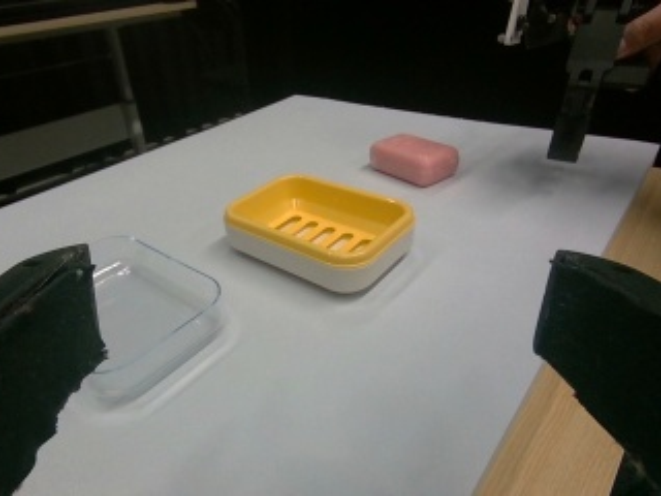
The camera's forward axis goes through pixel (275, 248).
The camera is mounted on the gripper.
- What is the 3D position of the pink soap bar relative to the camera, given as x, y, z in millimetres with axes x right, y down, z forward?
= 131, -88, 435
